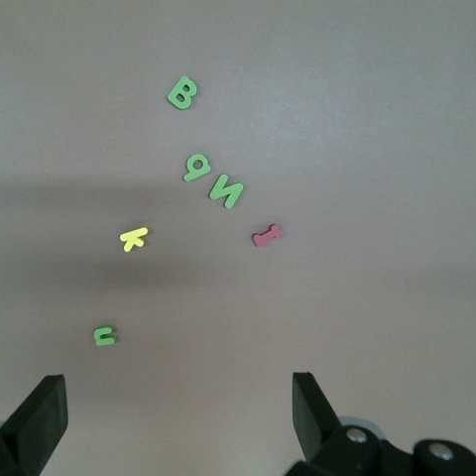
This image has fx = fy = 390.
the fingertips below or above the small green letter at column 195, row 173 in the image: below
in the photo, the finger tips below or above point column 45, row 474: above
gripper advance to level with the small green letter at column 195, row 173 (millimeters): 289
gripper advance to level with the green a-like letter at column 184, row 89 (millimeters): 284
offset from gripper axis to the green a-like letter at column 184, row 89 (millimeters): left 9 and up 194
